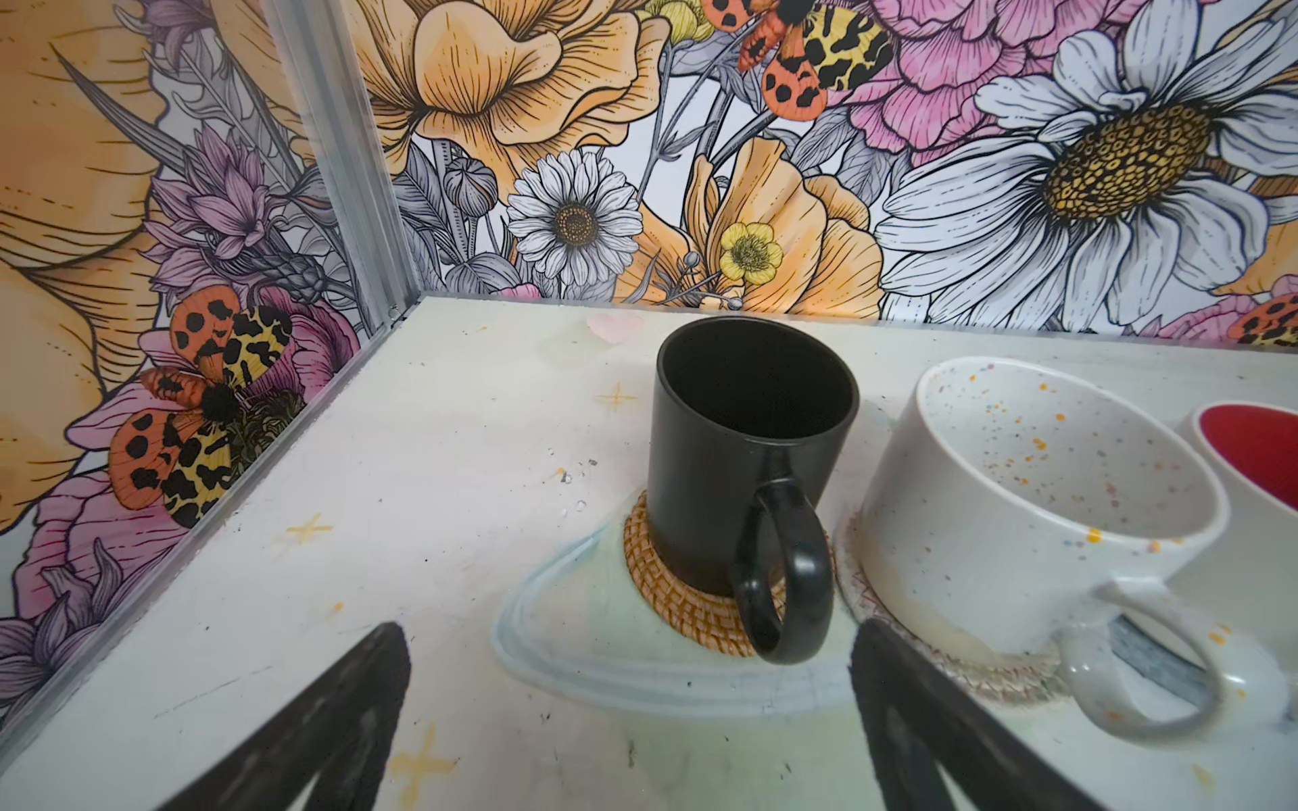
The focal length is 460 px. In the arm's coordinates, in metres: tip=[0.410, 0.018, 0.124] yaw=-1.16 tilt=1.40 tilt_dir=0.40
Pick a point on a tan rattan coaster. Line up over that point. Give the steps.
Tan rattan coaster: at (668, 598)
Where the gripper would land: below the picture
Offset right in the picture: about 0.021 m
Offset up in the picture: about 0.073 m
Picture right, in the arm's axes = (cos(yaw), sin(yaw)) = (cos(-1.16), sin(-1.16)) = (0.399, -0.917)
Picture up, in the arm's axes = (-sin(yaw), cos(yaw)) = (0.917, 0.399)
Move = offset right * picture right + offset up * picture up = 0.021 * (0.399, -0.917) + 0.073 * (0.917, 0.399) = (0.075, 0.010) m
Goal = tip + move = (0.410, 0.018) + (0.075, 0.010) = (0.485, 0.028) m
Length of the move = sqrt(0.075^2 + 0.010^2) = 0.076 m
Lined up before the move (within 0.02 m)? 0.076 >= 0.02, so no
